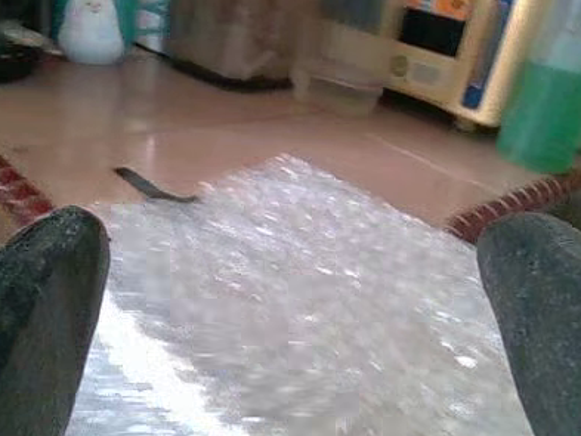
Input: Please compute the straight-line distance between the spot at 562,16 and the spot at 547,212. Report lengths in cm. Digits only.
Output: 14.9
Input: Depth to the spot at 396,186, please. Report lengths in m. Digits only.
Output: 0.413
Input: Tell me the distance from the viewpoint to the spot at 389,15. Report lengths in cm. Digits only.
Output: 53.2
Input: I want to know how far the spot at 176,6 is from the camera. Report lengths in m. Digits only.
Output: 0.553
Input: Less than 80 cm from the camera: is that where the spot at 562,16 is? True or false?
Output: True.
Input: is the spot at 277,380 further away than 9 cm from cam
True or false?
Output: True.
